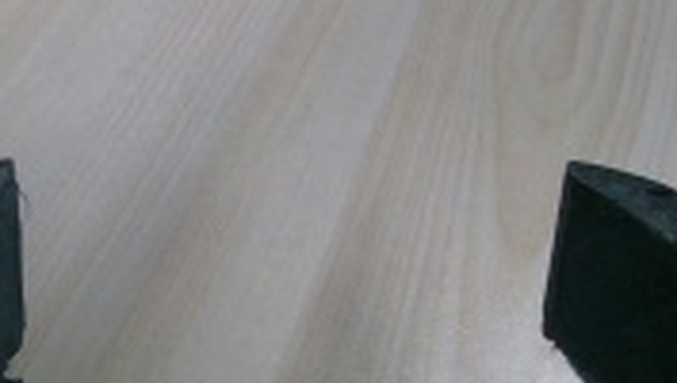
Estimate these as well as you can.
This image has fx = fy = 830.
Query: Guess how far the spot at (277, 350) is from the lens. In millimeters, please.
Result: The spot at (277, 350) sits about 156 millimeters away.
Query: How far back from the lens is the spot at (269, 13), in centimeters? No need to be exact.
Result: Maybe 21 centimeters.
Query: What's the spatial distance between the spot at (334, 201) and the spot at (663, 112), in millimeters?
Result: That's roughly 86 millimeters.
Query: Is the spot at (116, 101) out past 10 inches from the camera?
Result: no
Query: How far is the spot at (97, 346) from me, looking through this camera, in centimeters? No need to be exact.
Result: About 15 centimeters from the camera.
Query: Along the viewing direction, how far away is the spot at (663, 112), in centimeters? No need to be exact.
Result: The spot at (663, 112) sits about 21 centimeters away.
